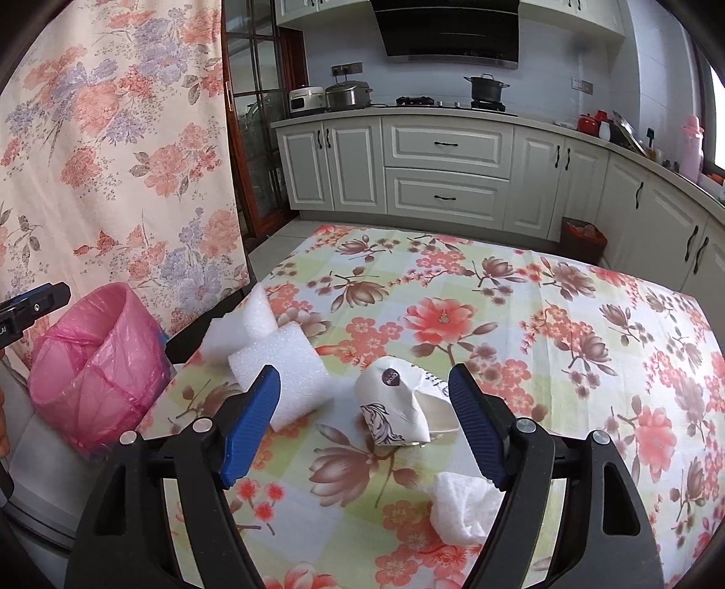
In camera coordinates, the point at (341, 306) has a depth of 0.329 m.
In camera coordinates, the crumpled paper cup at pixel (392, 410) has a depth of 0.179 m.
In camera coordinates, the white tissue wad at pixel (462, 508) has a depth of 0.119 m.
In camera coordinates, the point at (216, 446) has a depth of 0.065 m.
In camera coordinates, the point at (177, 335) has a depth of 0.536 m.
